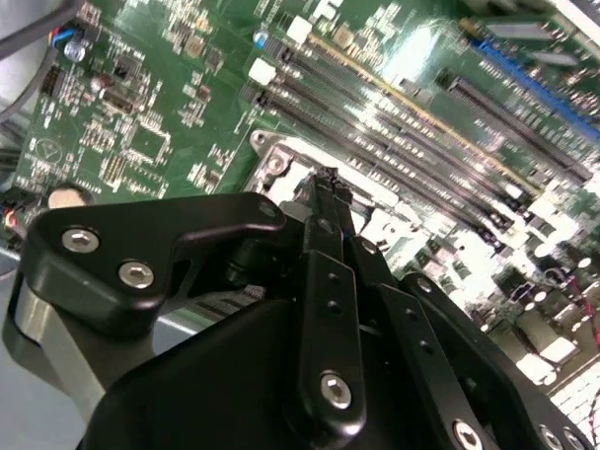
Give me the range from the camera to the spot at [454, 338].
Roughly 103 mm
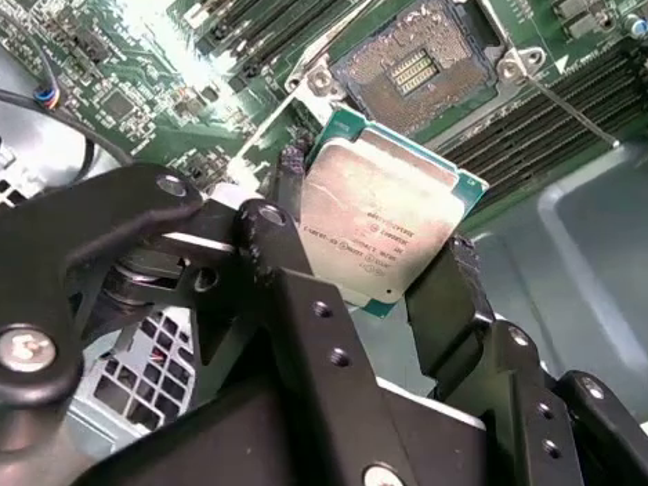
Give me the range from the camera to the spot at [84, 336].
Roughly 96 mm
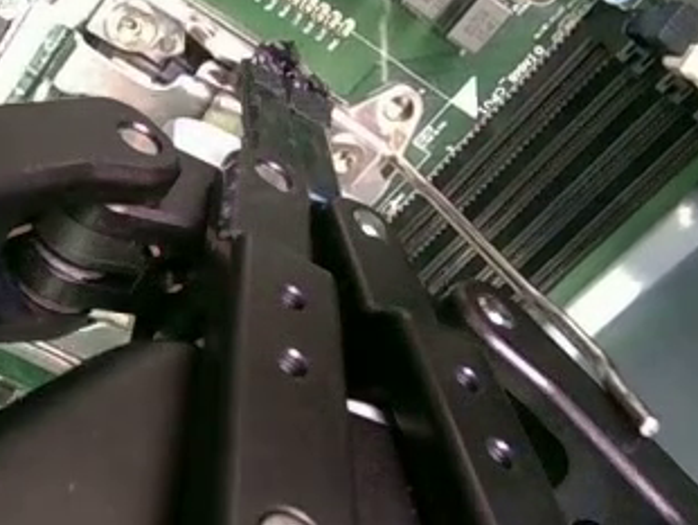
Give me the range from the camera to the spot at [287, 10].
Roughly 153 mm
